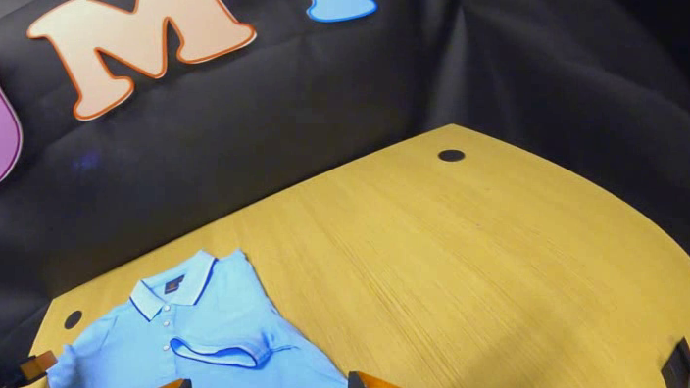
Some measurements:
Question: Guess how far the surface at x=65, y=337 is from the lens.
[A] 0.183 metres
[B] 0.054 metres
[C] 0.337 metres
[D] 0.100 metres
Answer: [C]

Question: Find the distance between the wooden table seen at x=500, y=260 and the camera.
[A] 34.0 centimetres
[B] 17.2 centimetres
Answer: [A]

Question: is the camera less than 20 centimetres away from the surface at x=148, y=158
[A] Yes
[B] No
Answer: [B]

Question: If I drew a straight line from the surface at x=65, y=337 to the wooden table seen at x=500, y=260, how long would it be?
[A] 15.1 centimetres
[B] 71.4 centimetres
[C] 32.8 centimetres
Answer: [B]

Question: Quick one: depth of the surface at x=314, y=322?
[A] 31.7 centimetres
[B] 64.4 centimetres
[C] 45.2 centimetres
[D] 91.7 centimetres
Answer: [A]

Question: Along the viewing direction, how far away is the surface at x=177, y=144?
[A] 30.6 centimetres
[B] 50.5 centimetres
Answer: [B]

